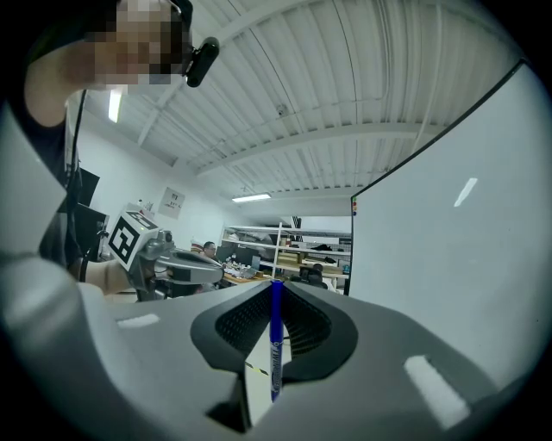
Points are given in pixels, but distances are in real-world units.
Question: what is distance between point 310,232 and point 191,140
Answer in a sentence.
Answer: I'd say 2.98 meters.

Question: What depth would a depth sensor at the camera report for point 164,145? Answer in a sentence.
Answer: It's 1.98 meters away.

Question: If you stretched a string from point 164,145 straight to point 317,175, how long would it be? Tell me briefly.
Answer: About 3.24 meters.

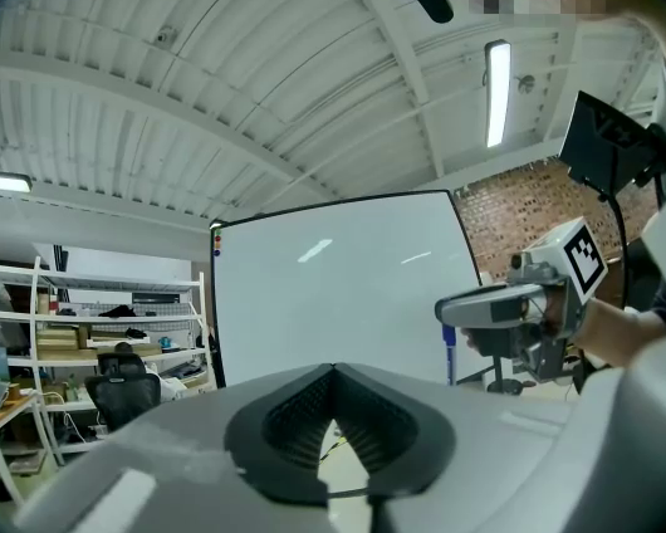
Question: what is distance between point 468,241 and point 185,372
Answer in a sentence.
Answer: I'd say 2.81 meters.

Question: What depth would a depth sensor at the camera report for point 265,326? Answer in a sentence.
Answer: It's 0.69 meters away.

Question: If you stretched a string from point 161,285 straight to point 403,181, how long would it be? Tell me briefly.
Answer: About 3.51 meters.

